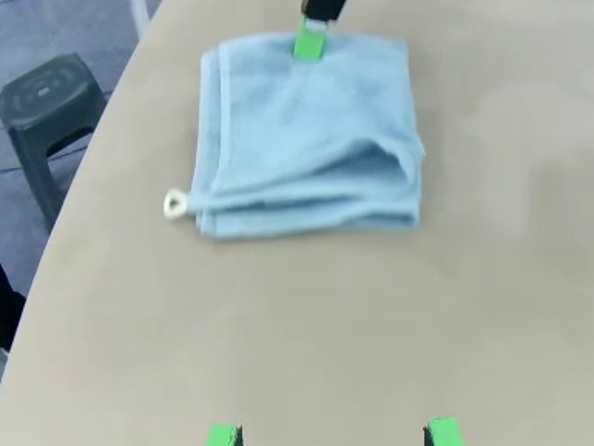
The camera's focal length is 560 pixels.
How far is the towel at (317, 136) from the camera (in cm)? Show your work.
Physical span ≈ 16.8 cm
Opposite edges: (198, 136), (417, 136)
Span in the image = 417 − 198 = 219 px
Depth = focal length × physical span ÷ span in the image = 560 × 16.8 ÷ 219 = 43.0 cm
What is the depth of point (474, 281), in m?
0.389
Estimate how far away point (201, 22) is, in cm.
57.1
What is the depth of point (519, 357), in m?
0.359
